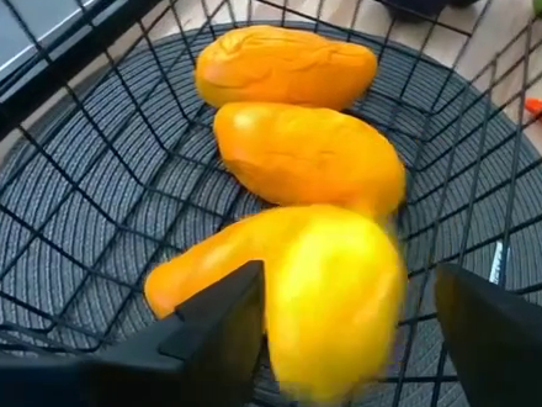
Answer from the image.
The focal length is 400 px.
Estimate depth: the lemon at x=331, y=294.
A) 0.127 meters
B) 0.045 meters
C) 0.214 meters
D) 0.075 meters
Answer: A
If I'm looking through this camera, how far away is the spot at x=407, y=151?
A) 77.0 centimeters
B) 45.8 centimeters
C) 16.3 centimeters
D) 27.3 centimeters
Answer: D
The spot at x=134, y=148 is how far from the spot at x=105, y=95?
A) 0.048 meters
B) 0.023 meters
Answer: A
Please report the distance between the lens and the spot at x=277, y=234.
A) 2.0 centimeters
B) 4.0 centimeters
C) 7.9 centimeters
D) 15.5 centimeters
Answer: D
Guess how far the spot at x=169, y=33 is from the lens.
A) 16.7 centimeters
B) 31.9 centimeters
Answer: B
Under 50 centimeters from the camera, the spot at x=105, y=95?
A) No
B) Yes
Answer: B
